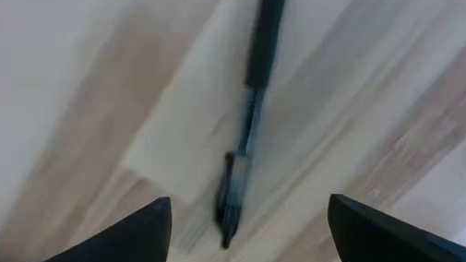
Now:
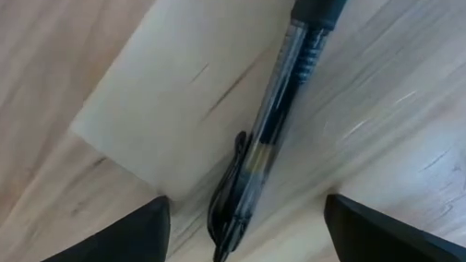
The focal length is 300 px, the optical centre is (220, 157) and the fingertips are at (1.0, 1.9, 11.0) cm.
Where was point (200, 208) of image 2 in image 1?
[207, 208]
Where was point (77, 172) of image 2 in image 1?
[125, 192]
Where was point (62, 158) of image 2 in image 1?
[115, 183]
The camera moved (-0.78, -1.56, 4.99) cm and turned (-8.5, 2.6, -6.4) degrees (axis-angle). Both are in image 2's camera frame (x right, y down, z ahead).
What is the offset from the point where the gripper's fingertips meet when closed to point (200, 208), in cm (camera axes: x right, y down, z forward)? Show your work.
In image 1: (207, 208)
Lens distortion: small
With the camera's turn undone = (207, 208) rotated by (8.5, -2.6, 6.4) degrees = (191, 161)
Disparity in y = 161 − 208 = -47 px
Pixels from centre = 161 − 157 = 4 px
Depth = (focal length × move down − pixels from centre × move ahead) ÷ disparity = (300 × (-1.56) − 4 × 4.99) ÷ (-47) = (-468 − 19.96) ÷ (-47) = -487.96 ÷ (-47) = 10.4 cm
Right of the camera = (x − centre x) × depth ÷ focal length = (200 − 220) × 10.4 ÷ 300 = -0.7 cm
Down from the camera = (y − centre y) × depth ÷ focal length = (208 − 157) × 10.4 ÷ 300 = 1.8 cm
Offset = (right, down, depth) − fingertips = (-0.7, 1.8, 10.4) − (1.0, 1.9, 11.0) = (-1.7, -0.1, -0.6) cm
Between the fingers? yes
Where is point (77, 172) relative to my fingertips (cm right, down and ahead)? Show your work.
In image 1: (125, 192)
Lens distortion: small
With the camera's turn undone = (125, 192) rotated by (8.5, -2.6, 6.4) degrees = (109, 136)
Disparity in y = 136 − 172 = -36 px
Pixels from centre = 136 − 157 = -21 px
Depth = (focal length × move down − pixels from centre × move ahead) ÷ disparity = (300 × (-1.56) − (-21) × 4.99) ÷ (-36) = (-468 − (-104.79)) ÷ (-36) = -363.21 ÷ (-36) = 10.1 cm
Right of the camera = (x − centre x) × depth ÷ focal length = (77 − 220) × 10.1 ÷ 300 = -4.8 cm
Down from the camera = (y − centre y) × depth ÷ focal length = (172 − 157) × 10.1 ÷ 300 = 0.5 cm
Offset = (right, down, depth) − fingertips = (-4.8, 0.5, 10.1) − (1.0, 1.9, 11.0) = (-5.8, -1.4, -0.9) cm
Between the fingers? no
